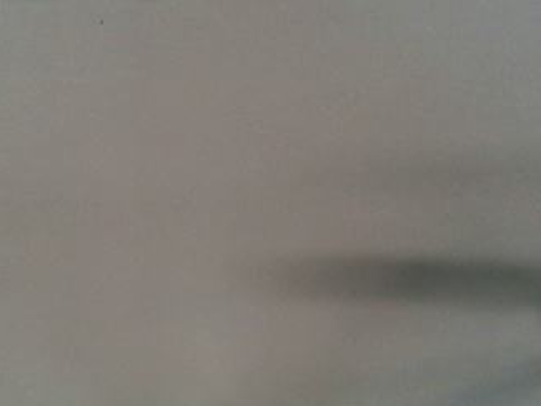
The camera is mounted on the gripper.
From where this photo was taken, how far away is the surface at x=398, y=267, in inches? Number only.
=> 24.9
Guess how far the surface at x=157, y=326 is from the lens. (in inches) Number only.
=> 24.6
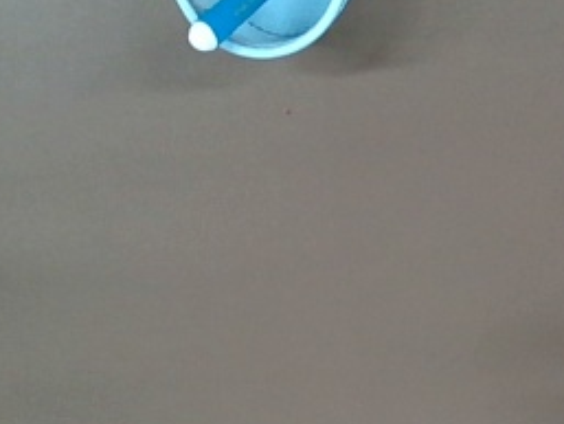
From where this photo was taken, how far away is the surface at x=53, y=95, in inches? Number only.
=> 22.9
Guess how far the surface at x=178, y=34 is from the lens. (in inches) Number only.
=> 22.0
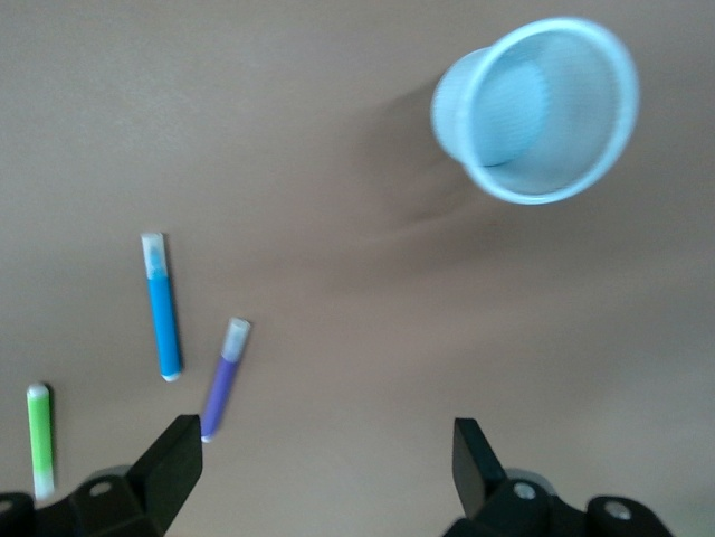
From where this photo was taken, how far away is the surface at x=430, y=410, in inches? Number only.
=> 15.9
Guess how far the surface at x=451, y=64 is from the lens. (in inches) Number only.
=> 11.7
